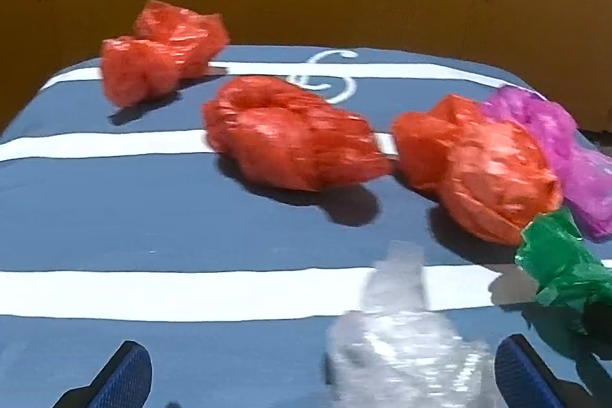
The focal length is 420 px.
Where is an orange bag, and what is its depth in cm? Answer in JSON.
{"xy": [286, 138], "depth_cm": 21.8}
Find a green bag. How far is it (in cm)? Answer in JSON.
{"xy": [571, 279], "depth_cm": 16.5}
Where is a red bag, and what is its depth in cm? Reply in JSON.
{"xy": [174, 44], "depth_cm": 30.9}
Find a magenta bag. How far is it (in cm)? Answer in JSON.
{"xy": [604, 190], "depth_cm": 23.0}
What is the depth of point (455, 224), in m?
0.24
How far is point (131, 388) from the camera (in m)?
0.10
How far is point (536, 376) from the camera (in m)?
0.09
